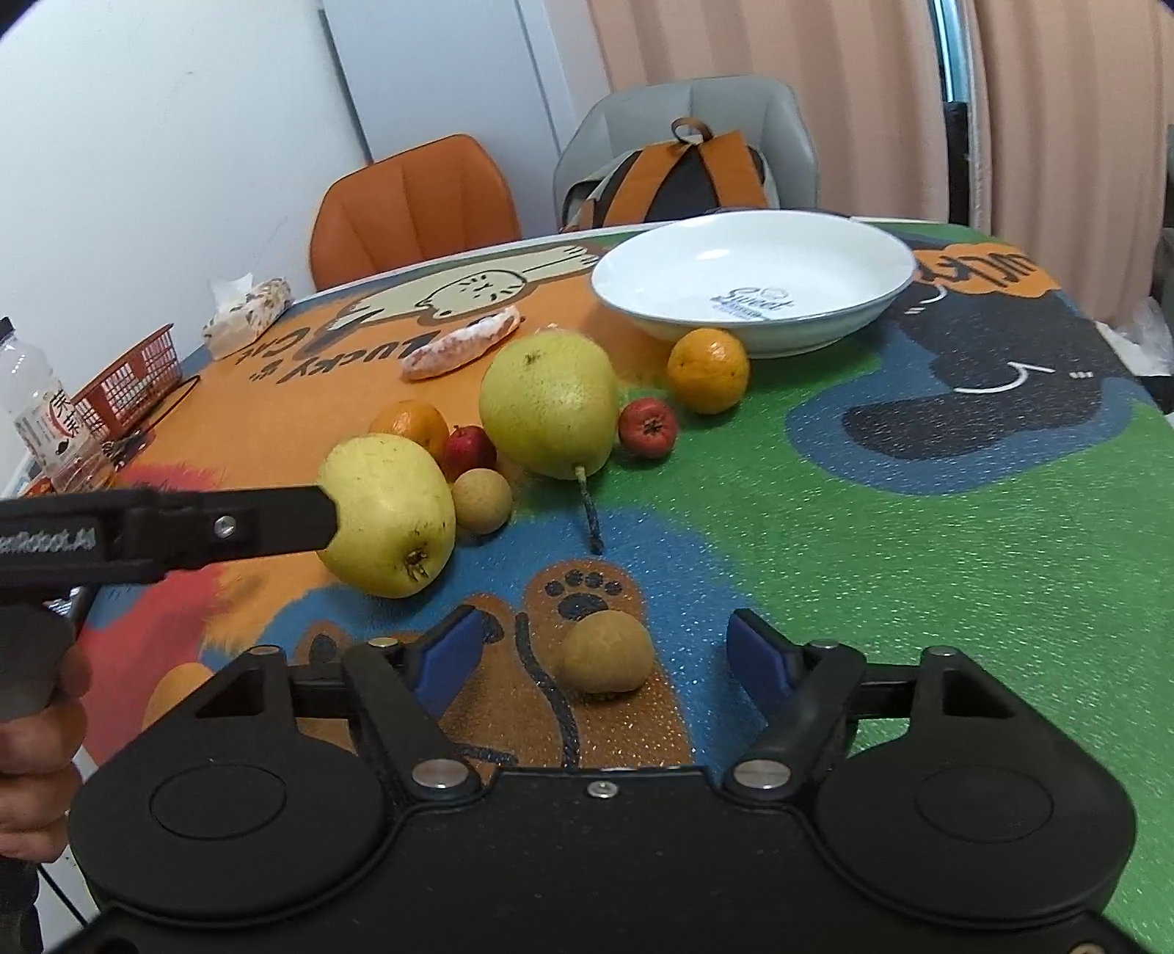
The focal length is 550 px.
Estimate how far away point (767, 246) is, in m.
0.368
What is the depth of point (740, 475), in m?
0.224
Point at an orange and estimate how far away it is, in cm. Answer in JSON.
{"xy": [706, 362], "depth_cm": 23.6}
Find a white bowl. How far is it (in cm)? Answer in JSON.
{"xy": [789, 282], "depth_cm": 34.3}
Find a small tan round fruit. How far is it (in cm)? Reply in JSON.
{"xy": [609, 654], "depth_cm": 15.3}
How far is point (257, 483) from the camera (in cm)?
31.8
